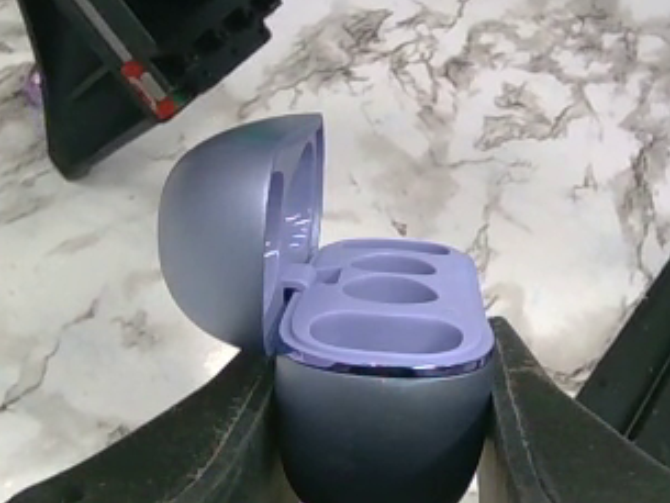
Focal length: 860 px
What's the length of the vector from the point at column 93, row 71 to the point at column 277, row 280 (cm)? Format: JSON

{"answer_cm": 21}

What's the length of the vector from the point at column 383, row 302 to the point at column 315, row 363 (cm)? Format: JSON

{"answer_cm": 2}

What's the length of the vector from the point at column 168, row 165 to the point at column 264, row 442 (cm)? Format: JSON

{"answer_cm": 29}

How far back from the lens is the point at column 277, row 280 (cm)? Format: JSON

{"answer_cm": 12}

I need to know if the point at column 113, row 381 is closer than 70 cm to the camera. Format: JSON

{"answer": true}

